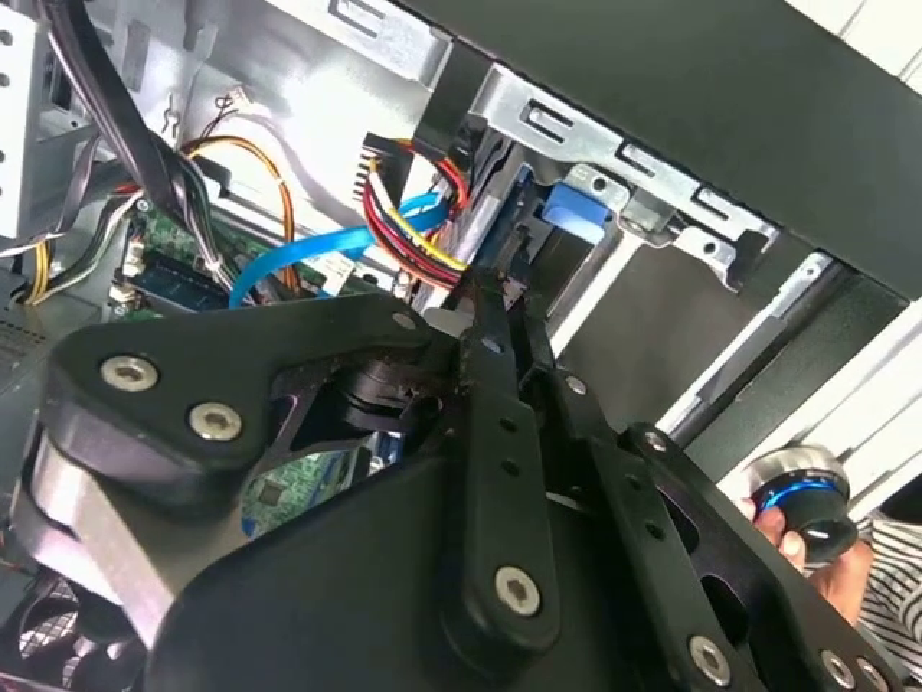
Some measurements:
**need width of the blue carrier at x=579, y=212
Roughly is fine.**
Just about 1 cm.

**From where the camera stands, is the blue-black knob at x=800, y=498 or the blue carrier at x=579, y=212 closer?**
The blue carrier is nearer the lens.

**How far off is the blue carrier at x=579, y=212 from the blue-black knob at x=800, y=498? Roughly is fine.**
Roughly 33 cm.

